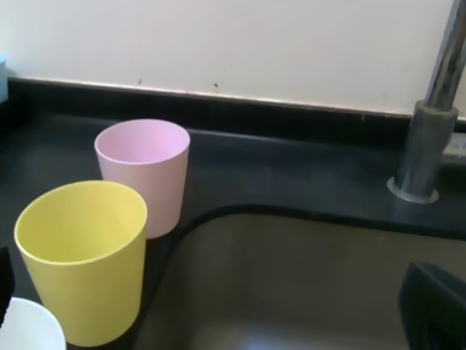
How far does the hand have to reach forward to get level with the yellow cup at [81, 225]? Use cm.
Estimated 13.8 centimeters.

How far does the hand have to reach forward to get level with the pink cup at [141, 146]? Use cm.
Estimated 23.6 centimeters.

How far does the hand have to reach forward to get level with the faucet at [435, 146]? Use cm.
Estimated 25.6 centimeters.

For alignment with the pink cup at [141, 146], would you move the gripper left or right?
Left, as far as I can tell.

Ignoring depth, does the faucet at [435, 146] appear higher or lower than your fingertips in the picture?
The faucet at [435, 146] is higher in the picture.

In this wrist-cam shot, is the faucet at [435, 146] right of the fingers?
Yep

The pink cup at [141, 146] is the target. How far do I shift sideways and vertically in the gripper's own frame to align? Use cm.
You'd move 6.3 centimeters left and 10.8 centimeters down.

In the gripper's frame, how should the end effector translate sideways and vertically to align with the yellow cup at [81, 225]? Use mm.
You'd move 89 millimeters left and 113 millimeters down.

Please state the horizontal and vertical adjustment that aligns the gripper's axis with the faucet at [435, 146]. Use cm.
Move 21.1 centimeters right and 11.6 centimeters down.

